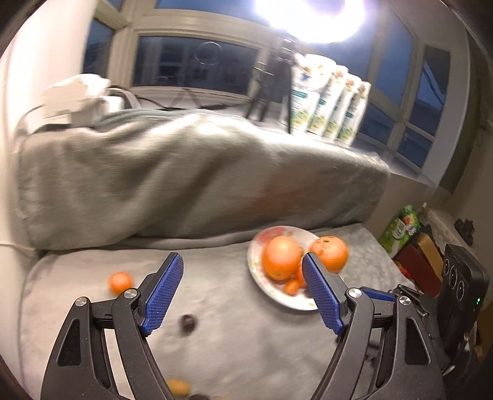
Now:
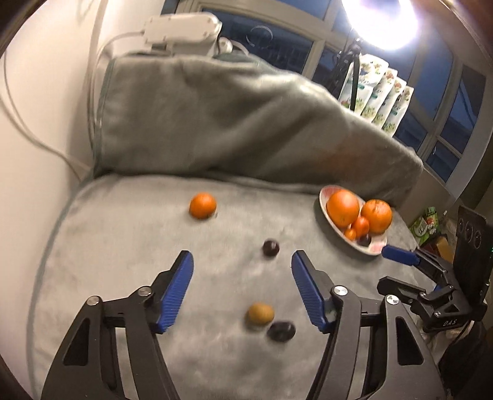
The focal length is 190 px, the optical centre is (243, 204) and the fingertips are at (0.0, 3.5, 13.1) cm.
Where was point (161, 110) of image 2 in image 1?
[67, 192]
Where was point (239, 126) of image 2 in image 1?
[136, 196]
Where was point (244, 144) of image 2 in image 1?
[150, 212]
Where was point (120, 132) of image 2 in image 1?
[43, 219]
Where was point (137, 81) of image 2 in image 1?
[40, 167]
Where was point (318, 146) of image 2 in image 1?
[238, 194]
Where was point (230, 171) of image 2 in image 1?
[150, 236]
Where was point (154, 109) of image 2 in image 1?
[61, 192]
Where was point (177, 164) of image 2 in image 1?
[97, 240]
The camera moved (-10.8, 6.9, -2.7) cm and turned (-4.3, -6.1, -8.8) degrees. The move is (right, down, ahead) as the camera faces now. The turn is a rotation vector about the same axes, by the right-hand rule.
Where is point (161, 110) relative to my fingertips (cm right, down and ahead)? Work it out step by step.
In image 1: (67, 192)
Lens distortion: too large to triangulate
Estimated depth ≈ 23.4 cm
Right of the camera ≈ -11.9 cm
Down from the camera ≈ -13.8 cm
Offset = (right, down, depth) − fingertips = (-11.9, -13.8, 23.4) − (0.0, 3.5, 13.1) = (-11.9, -17.3, 10.3) cm
Would closing now pinch that exact spot? no
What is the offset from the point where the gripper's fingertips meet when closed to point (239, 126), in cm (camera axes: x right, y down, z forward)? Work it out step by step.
In image 1: (136, 196)
Lens distortion: too large to triangulate
Estimated depth ≈ 26.4 cm
Right of the camera ≈ -0.6 cm
Down from the camera ≈ -11.7 cm
Offset = (right, down, depth) − fingertips = (-0.6, -11.7, 26.4) − (0.0, 3.5, 13.1) = (-0.6, -15.2, 13.3) cm
Would closing now pinch that exact spot? no
